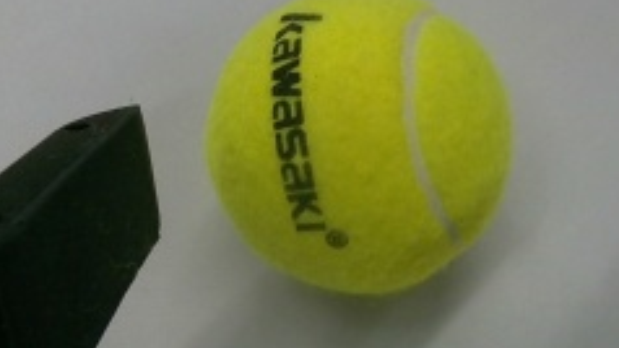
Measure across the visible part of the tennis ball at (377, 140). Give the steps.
True size ≈ 5.8 cm
Opposite edges: (206, 140), (508, 140)
Size in pixels = 508 − 206 = 302 px
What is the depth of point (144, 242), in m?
0.092
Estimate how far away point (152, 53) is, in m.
0.172
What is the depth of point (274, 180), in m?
0.098
